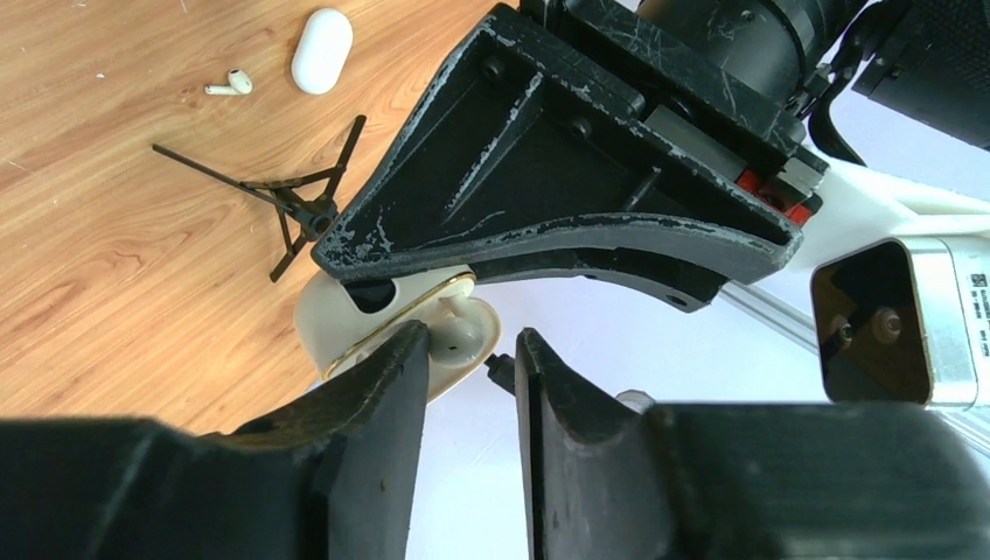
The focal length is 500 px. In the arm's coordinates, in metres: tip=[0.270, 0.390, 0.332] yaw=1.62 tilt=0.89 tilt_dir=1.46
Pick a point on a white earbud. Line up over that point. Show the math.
White earbud: at (238, 88)
Going straight down, the gripper lands at: (447, 320)
Offset right in the picture: about 0.078 m (measured parallel to the ground, though from here the point appears left of the landing spot)
Offset up in the picture: about -0.098 m (measured parallel to the ground, though from here the point appears above the landing spot)
Picture right, in the arm's axes = (cos(yaw), sin(yaw)) = (cos(1.62), sin(1.62)) = (-0.049, 0.999)
Picture up, in the arm's axes = (-sin(yaw), cos(yaw)) = (-0.999, -0.049)
Move = offset right * picture right + offset up * picture up = 0.078 * (-0.049, 0.999) + (-0.098) * (-0.999, -0.049) = (0.094, 0.083) m
Goal = tip + move = (0.270, 0.390) + (0.094, 0.083) = (0.364, 0.473) m
Length of the move = sqrt(0.094^2 + 0.083^2) = 0.125 m
Lined up to begin with (within 0.02 m)? 0.125 >= 0.02, so no
